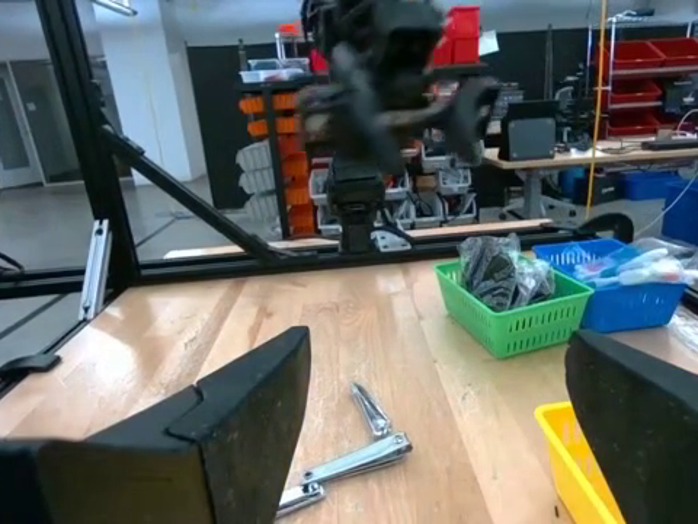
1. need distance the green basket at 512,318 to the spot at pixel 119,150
around 22.8 in
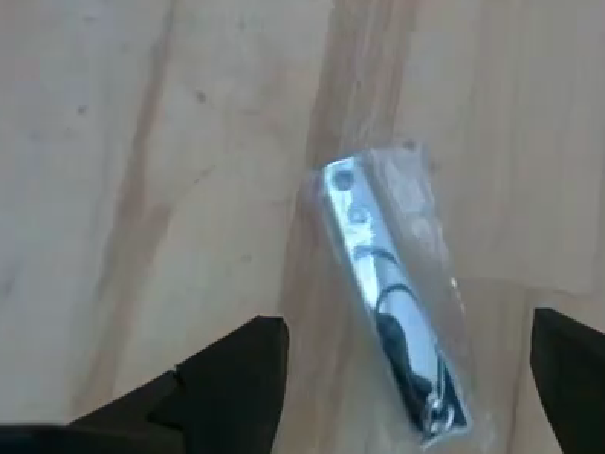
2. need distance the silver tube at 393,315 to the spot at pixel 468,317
around 1.0 in
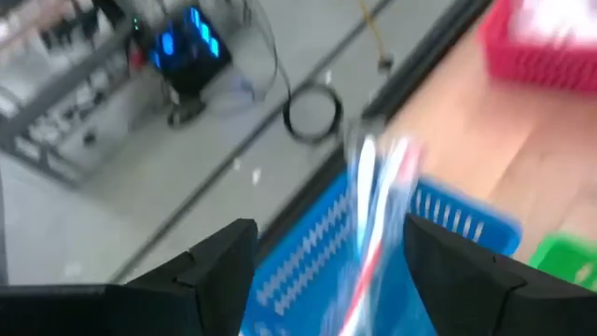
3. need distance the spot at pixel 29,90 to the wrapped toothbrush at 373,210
around 115.8 in
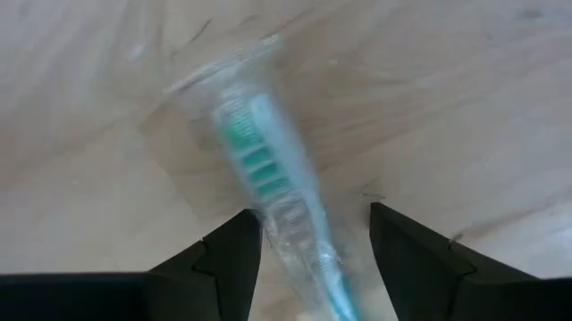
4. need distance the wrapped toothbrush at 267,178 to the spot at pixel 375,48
around 2.3 in
